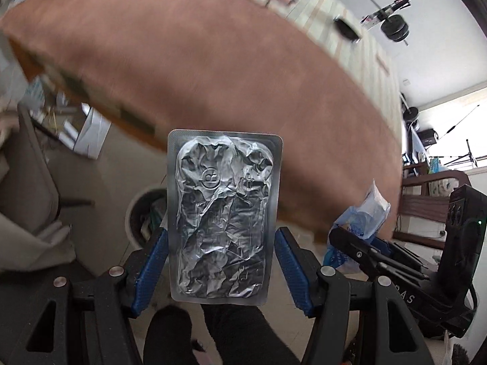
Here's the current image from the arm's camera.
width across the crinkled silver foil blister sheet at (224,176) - 5.0cm
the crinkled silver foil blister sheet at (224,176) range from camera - 11.2cm
